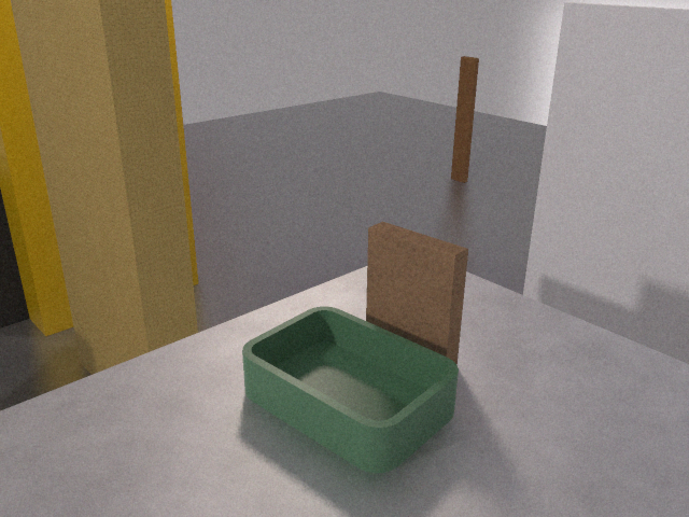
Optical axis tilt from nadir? 65°
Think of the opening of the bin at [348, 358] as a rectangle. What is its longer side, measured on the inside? 15.2 cm
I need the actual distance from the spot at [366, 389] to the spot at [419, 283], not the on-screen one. 10.6 cm
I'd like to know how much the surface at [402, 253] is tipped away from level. 90°
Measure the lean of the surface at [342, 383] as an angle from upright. 90°
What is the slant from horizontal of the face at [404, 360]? 90°
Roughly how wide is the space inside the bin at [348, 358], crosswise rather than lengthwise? 10.1 cm
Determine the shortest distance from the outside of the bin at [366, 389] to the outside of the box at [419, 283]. 3.0 cm
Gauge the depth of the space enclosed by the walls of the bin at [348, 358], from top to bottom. 3.6 cm
